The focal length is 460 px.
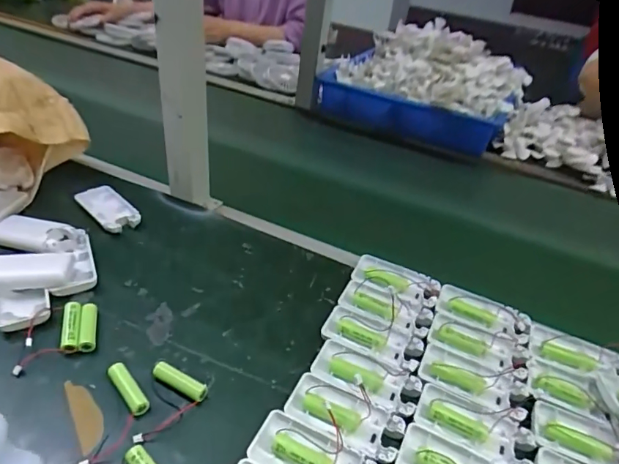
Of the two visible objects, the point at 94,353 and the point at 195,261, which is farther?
the point at 195,261

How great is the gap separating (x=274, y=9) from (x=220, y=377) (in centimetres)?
120.5

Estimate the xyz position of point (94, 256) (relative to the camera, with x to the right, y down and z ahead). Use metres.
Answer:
(-0.241, 0.027, 0.513)

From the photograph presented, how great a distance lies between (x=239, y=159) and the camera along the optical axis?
0.796m

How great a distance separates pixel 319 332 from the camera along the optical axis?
1.467 ft

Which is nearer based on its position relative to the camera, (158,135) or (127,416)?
(127,416)

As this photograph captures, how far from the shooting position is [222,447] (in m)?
0.356

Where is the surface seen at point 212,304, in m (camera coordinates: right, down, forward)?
(-0.101, 0.076, 0.477)

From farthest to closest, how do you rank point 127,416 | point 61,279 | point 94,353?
point 61,279 → point 94,353 → point 127,416

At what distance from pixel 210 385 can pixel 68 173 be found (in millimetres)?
391

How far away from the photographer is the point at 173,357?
0.421 meters

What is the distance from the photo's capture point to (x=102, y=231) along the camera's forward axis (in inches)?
21.33

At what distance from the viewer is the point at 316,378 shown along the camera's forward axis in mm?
403

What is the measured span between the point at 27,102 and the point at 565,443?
67.4 cm

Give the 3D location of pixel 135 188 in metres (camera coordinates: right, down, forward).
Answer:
(-0.235, -0.059, 0.618)

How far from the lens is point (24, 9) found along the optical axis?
1.209m

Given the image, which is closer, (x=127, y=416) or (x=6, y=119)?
(x=127, y=416)

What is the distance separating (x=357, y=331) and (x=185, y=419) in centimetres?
17.5

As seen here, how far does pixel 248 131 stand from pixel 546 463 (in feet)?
2.292

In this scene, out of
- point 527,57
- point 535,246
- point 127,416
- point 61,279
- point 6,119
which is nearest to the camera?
point 127,416

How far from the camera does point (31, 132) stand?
0.543 m

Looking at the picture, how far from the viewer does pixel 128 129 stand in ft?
2.865

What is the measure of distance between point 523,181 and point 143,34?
91.3 centimetres
